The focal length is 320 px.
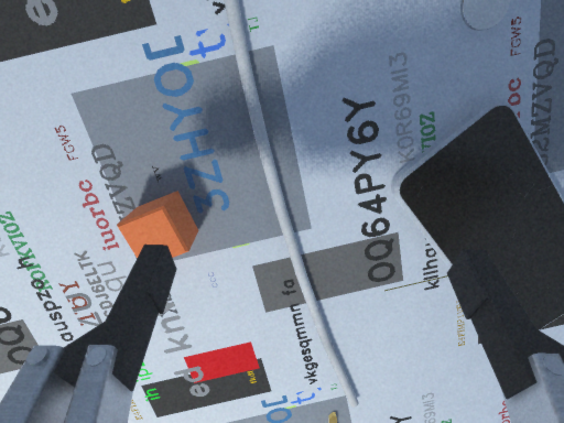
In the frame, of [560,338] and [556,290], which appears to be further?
[560,338]

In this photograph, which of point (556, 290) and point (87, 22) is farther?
point (556, 290)

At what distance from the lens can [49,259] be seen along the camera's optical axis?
17.3cm

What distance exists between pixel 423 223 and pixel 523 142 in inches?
2.49

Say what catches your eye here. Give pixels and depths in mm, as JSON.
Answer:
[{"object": "block", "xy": [160, 225], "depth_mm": 142}]

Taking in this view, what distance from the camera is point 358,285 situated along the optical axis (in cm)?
19.2

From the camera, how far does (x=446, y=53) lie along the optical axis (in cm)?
15.3

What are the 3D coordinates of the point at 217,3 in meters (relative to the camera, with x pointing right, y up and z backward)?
(-0.029, 0.092, -0.140)

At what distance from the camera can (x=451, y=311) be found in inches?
8.00

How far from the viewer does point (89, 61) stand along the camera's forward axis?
0.144 metres

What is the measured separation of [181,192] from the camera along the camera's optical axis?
16.6cm

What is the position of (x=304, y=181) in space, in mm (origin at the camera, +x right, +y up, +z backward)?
(12, 16, -169)

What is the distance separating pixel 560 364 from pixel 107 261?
0.634ft

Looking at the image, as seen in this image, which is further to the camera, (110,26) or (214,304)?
(214,304)

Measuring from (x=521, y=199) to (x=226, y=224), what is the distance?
0.531 ft

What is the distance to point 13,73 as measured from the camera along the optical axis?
0.143 m

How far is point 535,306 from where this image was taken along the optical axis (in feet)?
0.644

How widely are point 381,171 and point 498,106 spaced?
0.204ft
